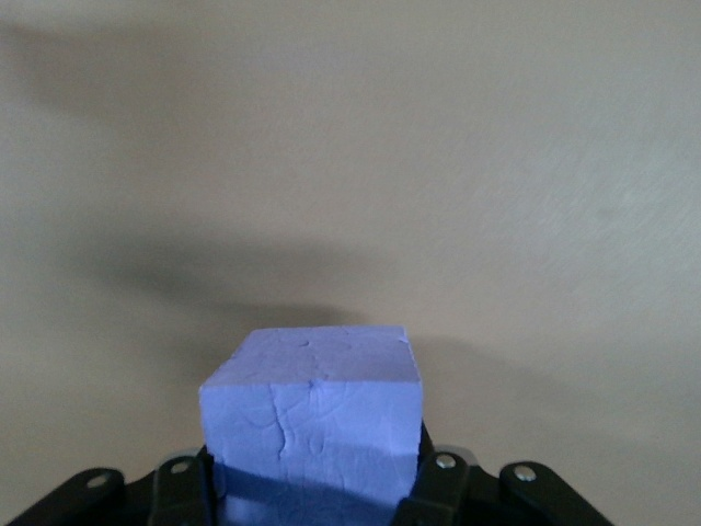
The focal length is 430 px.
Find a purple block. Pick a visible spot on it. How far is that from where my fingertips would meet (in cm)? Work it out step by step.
Where the fingertips would meet: pixel (325, 419), depth ~ 16.4 cm
Purple block: pixel (312, 410), depth ~ 11.8 cm
Forward = object depth - fingertip depth = 11.8 - 16.4 = -4.6 cm
Right of the fingertips ~ 0.0 cm
Down from the fingertips ~ -1.9 cm
Total distance = sqrt(forward**2 + right**2 + down**2) = sqrt((-4.6)**2 + 0.0**2 + (-1.9)**2) = 5.0 cm
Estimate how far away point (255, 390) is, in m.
0.117
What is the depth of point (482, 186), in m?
0.208
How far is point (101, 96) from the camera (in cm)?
23.7
